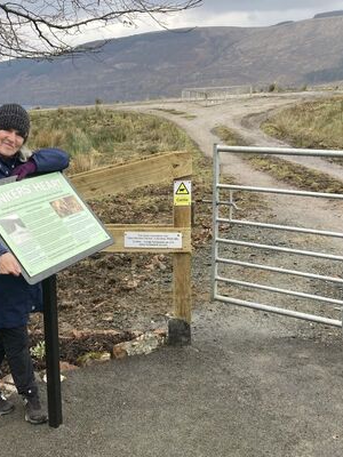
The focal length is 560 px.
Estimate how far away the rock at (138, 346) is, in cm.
425.4
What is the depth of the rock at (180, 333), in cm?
430.5
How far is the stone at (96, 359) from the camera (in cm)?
414.1
